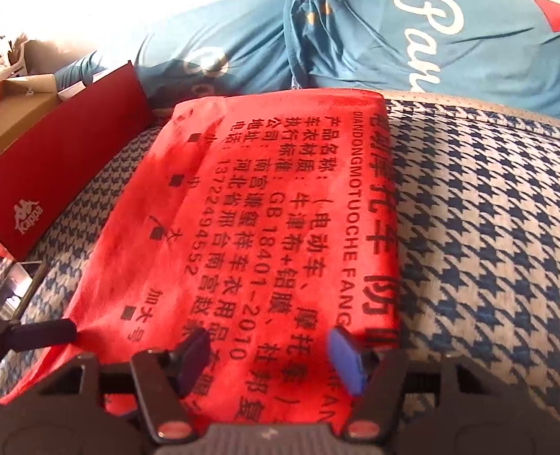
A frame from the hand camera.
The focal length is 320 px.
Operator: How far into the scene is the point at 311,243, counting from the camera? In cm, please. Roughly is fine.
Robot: 19 centimetres
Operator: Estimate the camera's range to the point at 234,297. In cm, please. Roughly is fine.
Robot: 19 centimetres
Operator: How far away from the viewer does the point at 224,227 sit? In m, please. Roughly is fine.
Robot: 0.22 metres
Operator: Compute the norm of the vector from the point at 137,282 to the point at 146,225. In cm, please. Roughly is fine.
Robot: 5 centimetres
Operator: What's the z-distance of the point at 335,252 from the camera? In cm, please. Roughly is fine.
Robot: 19 centimetres
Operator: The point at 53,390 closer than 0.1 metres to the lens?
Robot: yes
